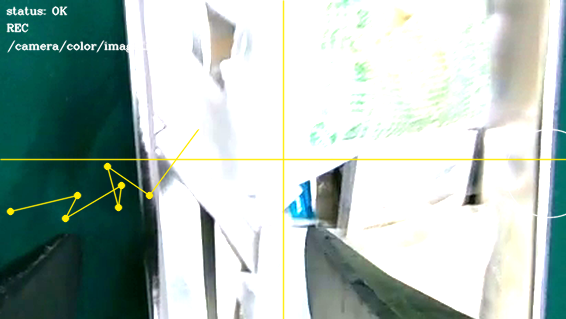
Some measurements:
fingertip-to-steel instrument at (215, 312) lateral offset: Right: 0.3 inches
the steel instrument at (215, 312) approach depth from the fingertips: 0.6 inches
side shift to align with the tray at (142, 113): Left: 0.6 inches
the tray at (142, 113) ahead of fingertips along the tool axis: 1.2 inches
